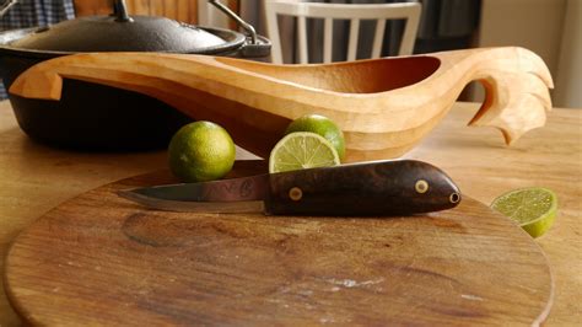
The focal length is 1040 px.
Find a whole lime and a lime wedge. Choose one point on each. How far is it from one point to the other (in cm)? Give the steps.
Whole lime: at (200, 153), depth: about 77.0 cm
Lime wedge: at (302, 153), depth: about 77.1 cm
Gap in the image plane: about 7.6 cm
Depth gap = 77.1 - 77.0 = 0.1 cm
Straight-line distance = sqrt(gap in the image plane^2 + depth gap^2) = sqrt(7.6^2 + 0.1^2) = 7.6 cm
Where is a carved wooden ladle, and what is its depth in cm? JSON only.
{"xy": [327, 91], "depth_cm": 82.0}
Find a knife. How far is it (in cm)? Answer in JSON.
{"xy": [314, 192], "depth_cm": 73.3}
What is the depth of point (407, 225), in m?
0.726
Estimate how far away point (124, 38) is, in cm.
87.9
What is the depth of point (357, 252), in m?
0.685
